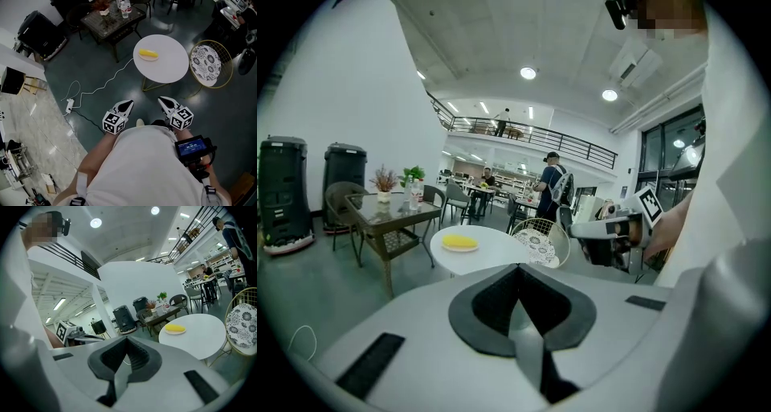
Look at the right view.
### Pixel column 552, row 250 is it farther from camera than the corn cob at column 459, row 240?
Yes

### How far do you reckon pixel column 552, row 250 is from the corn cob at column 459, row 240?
The distance is about 83.9 cm.

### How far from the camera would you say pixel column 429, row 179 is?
The depth is 293.2 cm.

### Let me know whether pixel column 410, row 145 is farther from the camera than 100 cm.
Yes

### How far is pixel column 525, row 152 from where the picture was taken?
444.2 cm or so.

